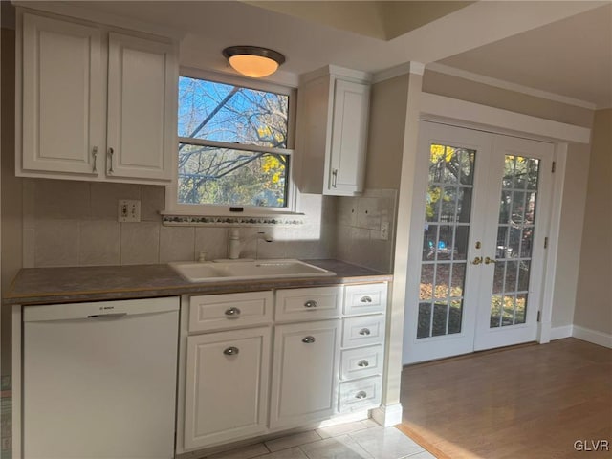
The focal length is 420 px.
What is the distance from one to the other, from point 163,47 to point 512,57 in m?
2.28

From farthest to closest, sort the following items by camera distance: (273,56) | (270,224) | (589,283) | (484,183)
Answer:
(589,283) > (484,183) > (270,224) > (273,56)

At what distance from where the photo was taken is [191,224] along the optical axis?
8.46 feet

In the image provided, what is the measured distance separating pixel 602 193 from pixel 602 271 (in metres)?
0.76

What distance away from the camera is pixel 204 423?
6.95 ft

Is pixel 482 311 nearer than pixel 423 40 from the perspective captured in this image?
No

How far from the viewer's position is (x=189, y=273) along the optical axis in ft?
8.14

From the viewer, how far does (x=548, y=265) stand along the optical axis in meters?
4.15

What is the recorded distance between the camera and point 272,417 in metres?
2.29

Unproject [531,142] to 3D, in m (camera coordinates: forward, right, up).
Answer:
(3.87, 2.06, 0.80)

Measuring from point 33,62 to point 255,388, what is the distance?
1.87m

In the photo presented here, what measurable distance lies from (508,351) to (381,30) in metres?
3.18

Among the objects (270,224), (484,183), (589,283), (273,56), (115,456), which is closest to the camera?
(115,456)

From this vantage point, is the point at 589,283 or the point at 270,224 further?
the point at 589,283

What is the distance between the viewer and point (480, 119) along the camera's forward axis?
331cm

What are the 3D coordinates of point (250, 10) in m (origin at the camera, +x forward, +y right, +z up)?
(1.85, -0.24, 0.96)

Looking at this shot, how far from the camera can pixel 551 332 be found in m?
4.27

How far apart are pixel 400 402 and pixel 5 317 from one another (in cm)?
238

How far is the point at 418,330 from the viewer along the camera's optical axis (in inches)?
136

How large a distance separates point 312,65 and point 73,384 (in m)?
2.11

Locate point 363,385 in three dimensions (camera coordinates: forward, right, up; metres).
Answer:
(2.58, 0.35, -0.95)

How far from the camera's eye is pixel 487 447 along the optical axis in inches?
94.7

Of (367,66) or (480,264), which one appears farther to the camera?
(480,264)
